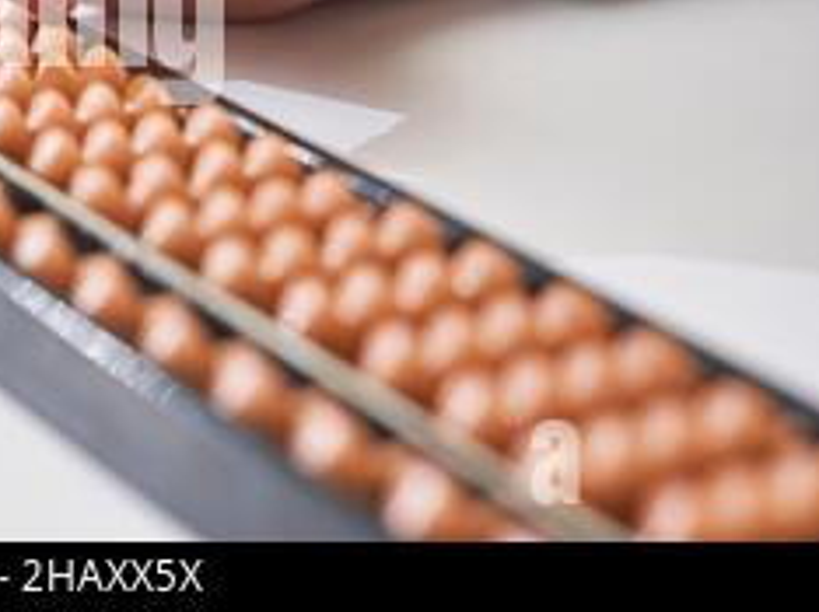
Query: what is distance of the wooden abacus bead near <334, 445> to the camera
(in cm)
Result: 39.5 cm
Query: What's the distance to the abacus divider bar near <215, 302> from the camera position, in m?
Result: 0.420 m
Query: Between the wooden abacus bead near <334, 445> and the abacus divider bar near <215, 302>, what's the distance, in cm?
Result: 3.4 cm
